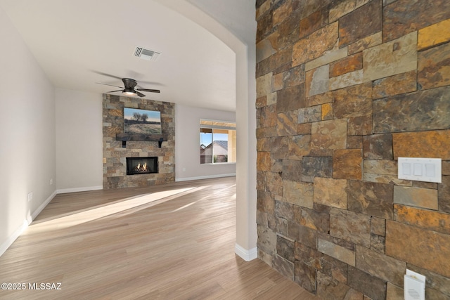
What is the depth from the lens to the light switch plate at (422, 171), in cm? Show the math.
Edges: (397, 169), (441, 170)
True size across the line of sight ≈ 21.9 cm
Apparent size = sqrt((441 - 397)^2 + (170 - 169)^2) = 44 px
Focal length ≈ 180 px
Distance = focal length * true size / apparent size = 180 * 21.9 / 44 = 89.6 cm
